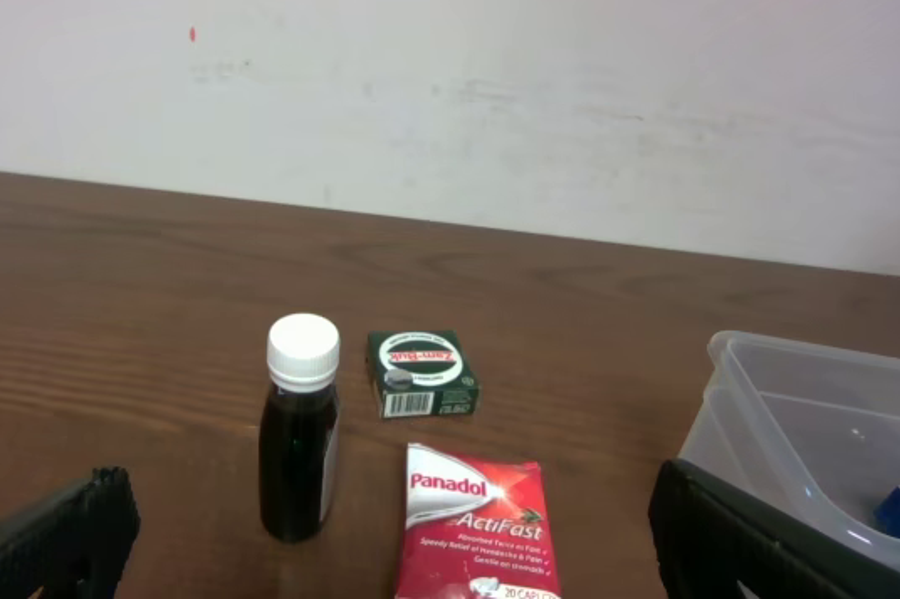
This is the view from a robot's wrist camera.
Aiming the tool tip at the packet at column 479, row 556 without moving forward requires forty-three millimetres to the right and one hundred thirty millimetres down.
The approach depth from the fingertips to the bottle is about one hundred twelve millimetres.
The along-axis distance from the fingertips to the packet at column 479, row 556 works out to ninety millimetres.
To line the gripper up with the container at column 803, row 425, it needs to move two hundred forty-six millimetres to the right.
Measured sideways from the fingers, the position of the bottle is thirty-three millimetres to the left.
